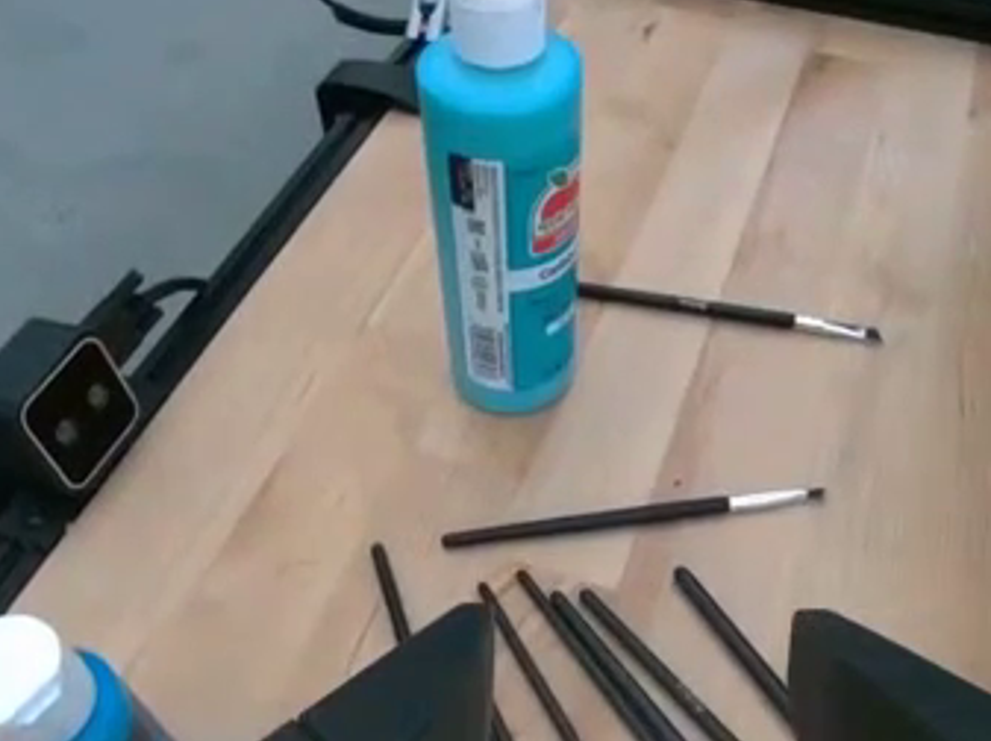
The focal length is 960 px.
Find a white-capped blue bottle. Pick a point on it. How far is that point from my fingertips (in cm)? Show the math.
Where the fingertips would meet: pixel (664, 645), depth ≈ 10.9 cm
White-capped blue bottle: pixel (498, 77), depth ≈ 27.1 cm
Ahead = object depth − fingertip depth = 27.1 − 10.9 = 16.2 cm
Right of the fingertips ≈ -3.2 cm
Down from the fingertips ≈ -13.4 cm
Distance = √(ahead² + right² + down²) = √(16.2² + (-3.2)² + (-13.4)²) = 21.3 cm
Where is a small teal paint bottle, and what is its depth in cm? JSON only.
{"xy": [33, 695], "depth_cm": 20.4}
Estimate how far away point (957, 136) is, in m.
0.489
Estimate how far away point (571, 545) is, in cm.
34.2
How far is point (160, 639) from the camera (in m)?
0.319
